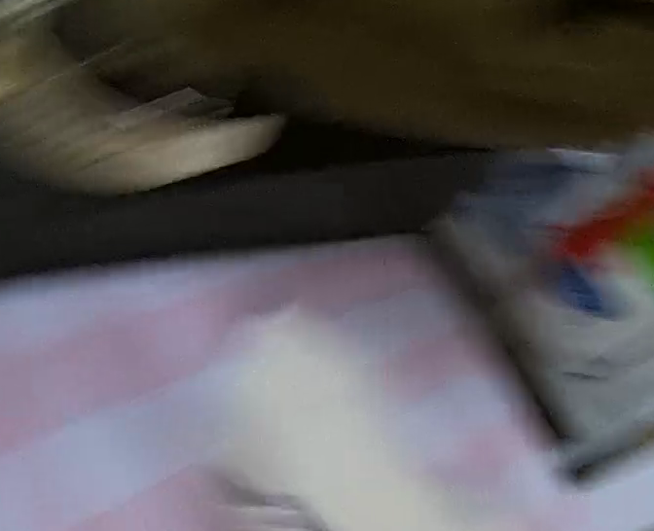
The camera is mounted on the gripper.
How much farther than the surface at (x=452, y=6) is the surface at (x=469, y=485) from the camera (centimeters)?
8.6 cm farther.
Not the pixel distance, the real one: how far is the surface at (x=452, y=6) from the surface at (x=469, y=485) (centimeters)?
The distance is about 20.2 cm.
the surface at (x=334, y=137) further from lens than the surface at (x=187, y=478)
Yes
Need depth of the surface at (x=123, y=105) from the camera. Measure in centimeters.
I'd say 21.5 cm.
